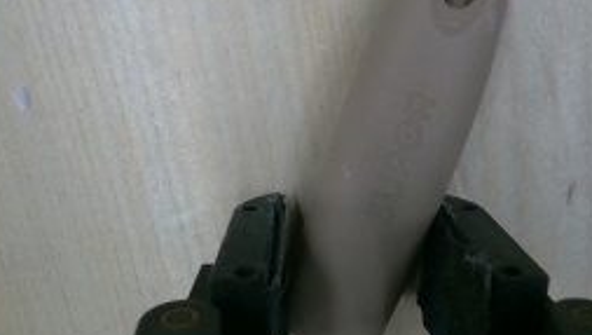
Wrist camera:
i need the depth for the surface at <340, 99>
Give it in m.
I'd say 0.113 m.
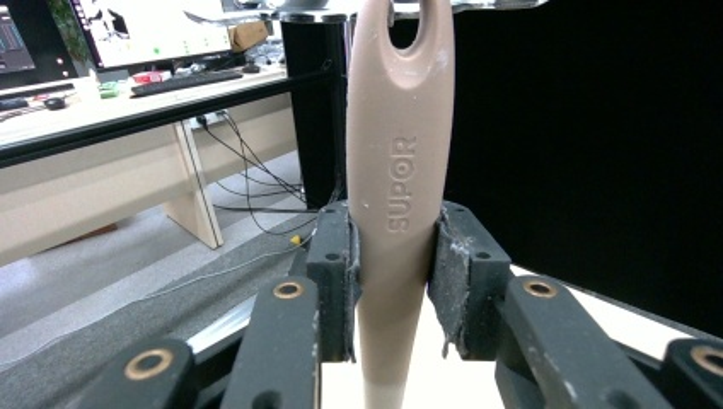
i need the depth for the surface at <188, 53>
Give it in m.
I'd say 1.813 m.
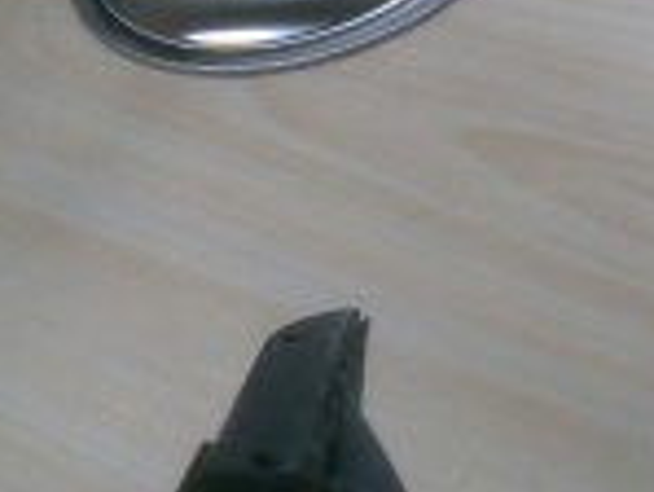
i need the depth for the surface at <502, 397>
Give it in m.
I'd say 0.221 m.
